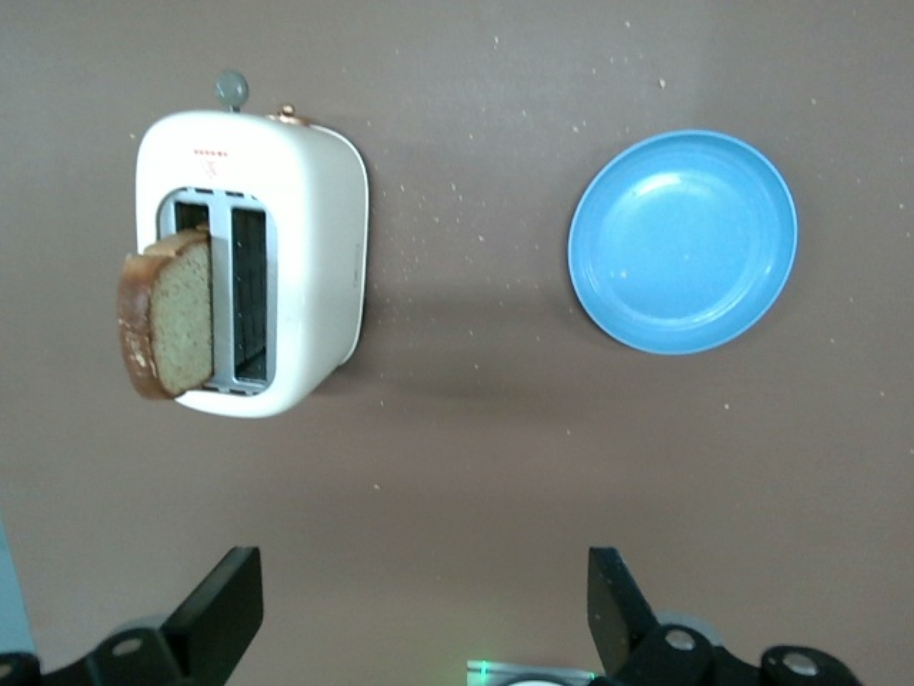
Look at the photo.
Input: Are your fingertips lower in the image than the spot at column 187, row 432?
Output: Yes.
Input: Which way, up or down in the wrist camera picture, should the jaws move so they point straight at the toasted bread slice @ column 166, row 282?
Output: Up.
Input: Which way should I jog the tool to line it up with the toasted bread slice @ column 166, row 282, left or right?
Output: Left.
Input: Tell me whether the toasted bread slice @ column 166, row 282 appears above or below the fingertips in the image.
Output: Above.
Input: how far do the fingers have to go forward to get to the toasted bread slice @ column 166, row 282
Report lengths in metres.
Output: 0.186 m.
